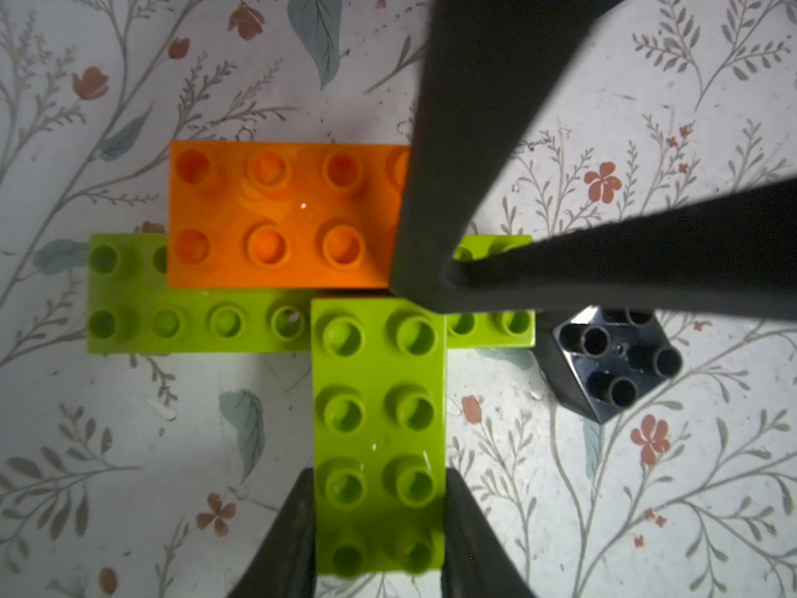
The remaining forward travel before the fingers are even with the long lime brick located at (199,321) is 1.1 cm.
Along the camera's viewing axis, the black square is 9.8 cm out.
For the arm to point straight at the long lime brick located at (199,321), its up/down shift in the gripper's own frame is 4.4 cm up.
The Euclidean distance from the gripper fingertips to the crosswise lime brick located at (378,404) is 3.3 cm.
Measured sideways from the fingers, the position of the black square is 6.8 cm to the right.
